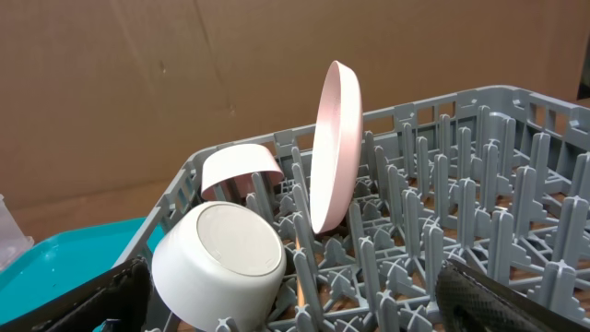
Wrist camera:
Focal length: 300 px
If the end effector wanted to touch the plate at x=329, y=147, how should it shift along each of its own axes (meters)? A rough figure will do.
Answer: Right by 0.04 meters, down by 0.07 meters and forward by 0.28 meters.
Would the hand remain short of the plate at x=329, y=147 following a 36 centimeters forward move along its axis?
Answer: No.
